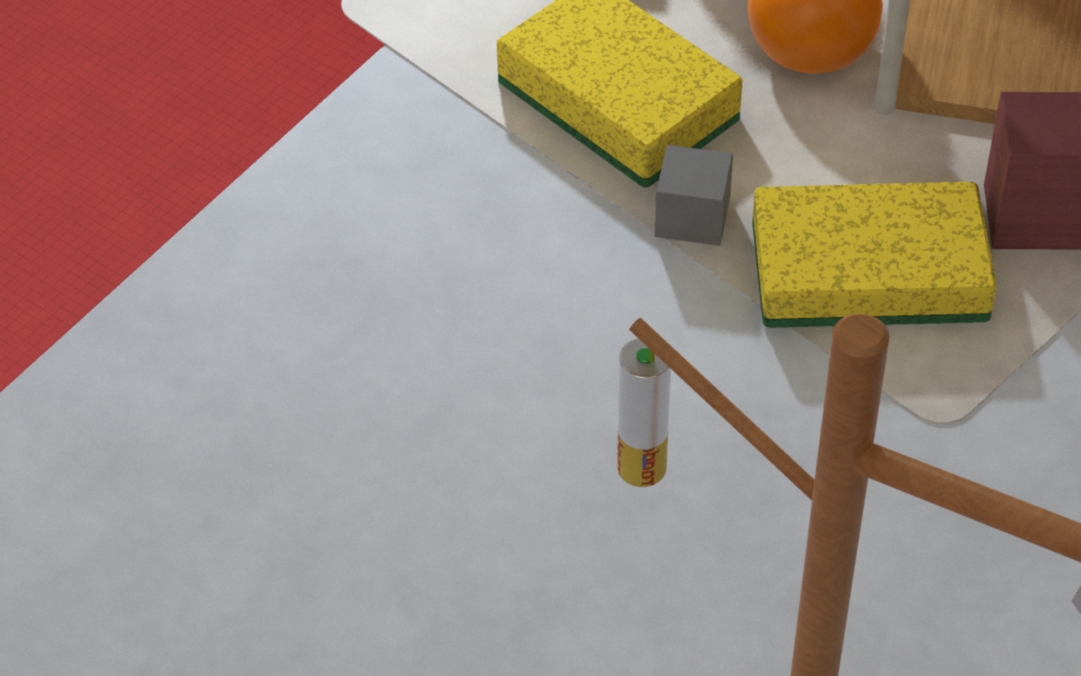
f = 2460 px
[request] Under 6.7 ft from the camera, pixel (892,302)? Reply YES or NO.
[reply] YES
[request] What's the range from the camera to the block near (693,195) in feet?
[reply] 4.0
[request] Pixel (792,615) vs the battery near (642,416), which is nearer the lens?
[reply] battery near (642,416)
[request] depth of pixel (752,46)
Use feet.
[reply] 4.4
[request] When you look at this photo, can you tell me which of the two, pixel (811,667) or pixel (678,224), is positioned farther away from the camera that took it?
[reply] pixel (678,224)
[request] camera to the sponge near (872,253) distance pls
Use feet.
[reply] 3.9
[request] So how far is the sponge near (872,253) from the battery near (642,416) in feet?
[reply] 1.2
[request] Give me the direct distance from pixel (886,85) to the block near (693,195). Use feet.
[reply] 0.4
